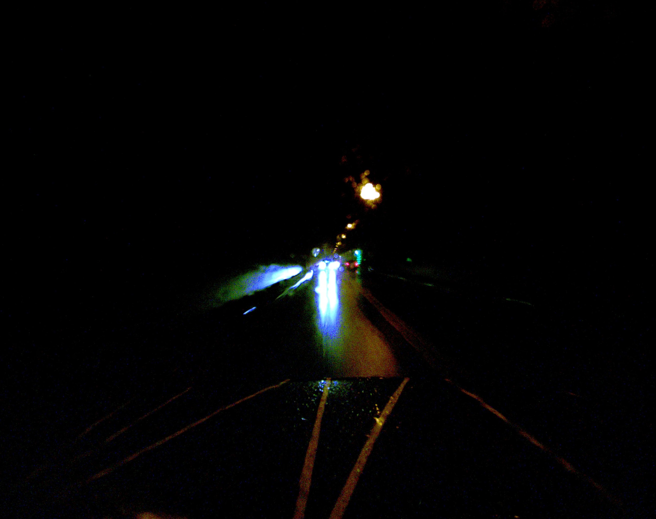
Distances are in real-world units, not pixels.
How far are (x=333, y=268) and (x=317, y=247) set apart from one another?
1837 centimetres

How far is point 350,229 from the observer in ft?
87.3

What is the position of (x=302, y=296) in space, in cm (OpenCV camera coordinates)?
(-126, 158, 1070)

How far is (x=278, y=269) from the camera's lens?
1575cm

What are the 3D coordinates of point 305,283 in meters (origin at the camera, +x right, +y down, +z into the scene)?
(-1.75, 1.56, 16.63)

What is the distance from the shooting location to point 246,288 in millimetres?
9540

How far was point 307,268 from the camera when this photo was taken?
34.9 metres

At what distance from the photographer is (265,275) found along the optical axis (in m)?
12.6

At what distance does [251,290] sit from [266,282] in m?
2.39

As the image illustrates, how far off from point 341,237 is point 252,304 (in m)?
28.7

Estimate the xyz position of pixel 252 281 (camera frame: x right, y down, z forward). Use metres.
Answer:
(-3.52, 0.91, 10.62)

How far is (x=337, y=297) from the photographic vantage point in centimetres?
1015

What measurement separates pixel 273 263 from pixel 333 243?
36.6 m

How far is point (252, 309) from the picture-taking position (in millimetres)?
7463

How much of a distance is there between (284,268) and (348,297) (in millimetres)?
9218

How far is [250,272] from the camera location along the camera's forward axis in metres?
10.5

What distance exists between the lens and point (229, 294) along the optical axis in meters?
8.02
